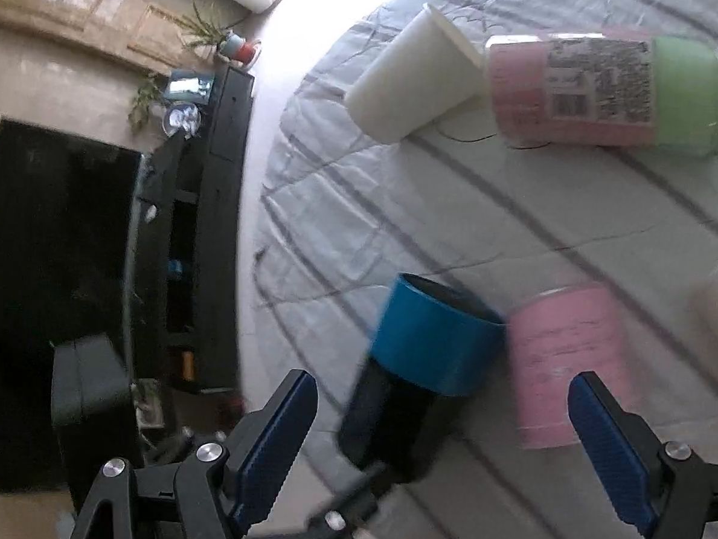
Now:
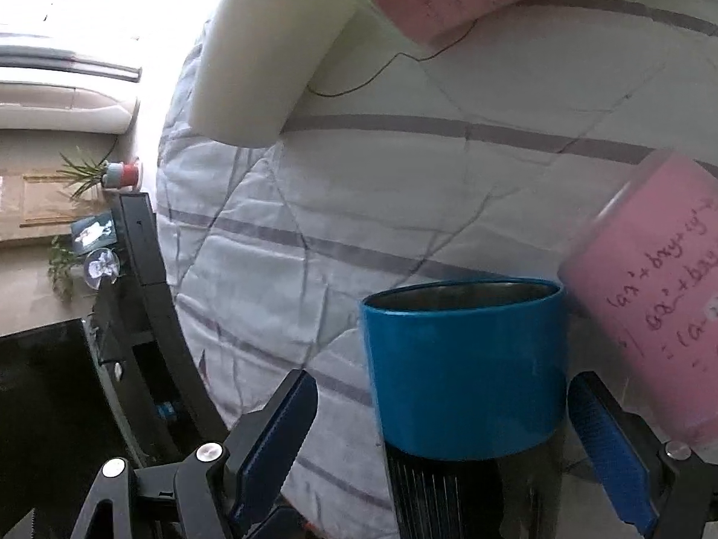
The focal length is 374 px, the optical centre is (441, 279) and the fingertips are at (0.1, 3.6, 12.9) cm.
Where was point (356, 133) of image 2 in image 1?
[447, 169]
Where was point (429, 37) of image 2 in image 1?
[516, 140]
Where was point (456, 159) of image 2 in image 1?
[495, 220]
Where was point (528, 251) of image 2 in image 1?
[505, 296]
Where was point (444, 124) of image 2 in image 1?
[499, 195]
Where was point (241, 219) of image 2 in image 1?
[345, 177]
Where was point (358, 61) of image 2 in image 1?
[471, 122]
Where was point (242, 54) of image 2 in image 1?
[398, 85]
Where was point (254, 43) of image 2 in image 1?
[409, 83]
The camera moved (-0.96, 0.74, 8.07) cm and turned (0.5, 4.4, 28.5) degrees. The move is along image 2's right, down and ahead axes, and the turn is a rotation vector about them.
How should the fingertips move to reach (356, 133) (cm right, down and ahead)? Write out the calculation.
Match in image 1: (447, 169)
Lens distortion: too large to triangulate
Depth ~ 15.4 cm
Right of the camera ~ -3.8 cm
Down from the camera ~ -6.4 cm
From the fingertips = (right, down, depth) - fingertips = (-3.8, -6.4, 15.4) - (0.1, 3.6, 12.9) = (-3.9, -10.0, 2.5) cm
Would closing now pinch that exact spot? no
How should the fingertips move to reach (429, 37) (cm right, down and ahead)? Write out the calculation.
Match in image 1: (516, 140)
Lens distortion: too large to triangulate
Depth ~ 11.9 cm
Right of the camera ~ -0.5 cm
Down from the camera ~ -9.1 cm
From the fingertips = (right, down, depth) - fingertips = (-0.5, -9.1, 11.9) - (0.1, 3.6, 12.9) = (-0.6, -12.7, -1.0) cm
Would closing now pinch that exact spot? no
